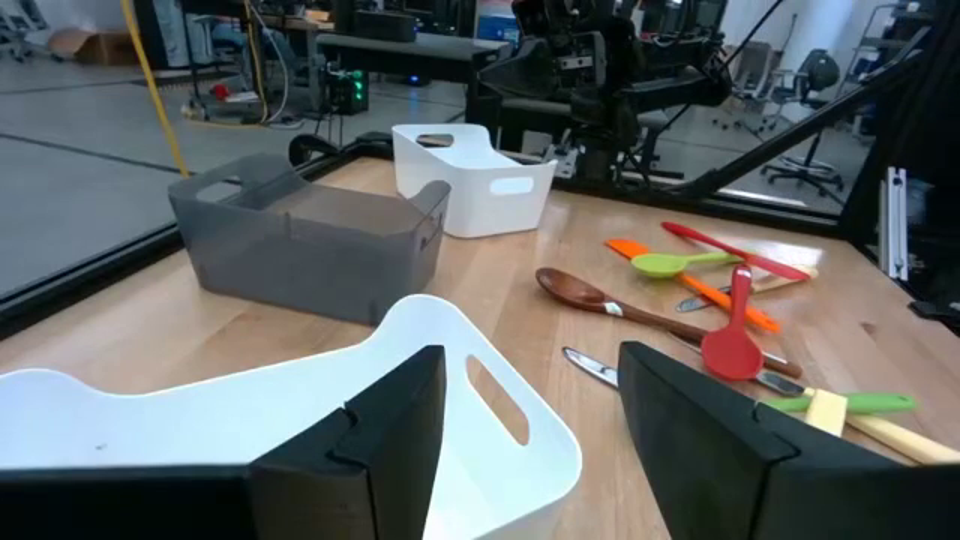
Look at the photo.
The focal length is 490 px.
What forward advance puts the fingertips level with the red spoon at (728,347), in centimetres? 23.0 cm.
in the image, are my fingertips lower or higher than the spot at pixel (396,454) Higher.
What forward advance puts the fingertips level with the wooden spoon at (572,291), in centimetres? 30.4 cm.
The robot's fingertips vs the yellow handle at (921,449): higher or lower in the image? Higher.
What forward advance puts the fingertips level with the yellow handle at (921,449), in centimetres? 14.9 cm.
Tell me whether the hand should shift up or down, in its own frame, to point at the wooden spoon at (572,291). Down.
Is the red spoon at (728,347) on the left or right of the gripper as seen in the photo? Right.
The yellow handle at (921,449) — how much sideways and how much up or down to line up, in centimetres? 26.2 cm right; 14.9 cm down.
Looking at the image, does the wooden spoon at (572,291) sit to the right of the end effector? Yes.
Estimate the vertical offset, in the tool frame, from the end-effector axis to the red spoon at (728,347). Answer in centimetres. 12.1 cm down.
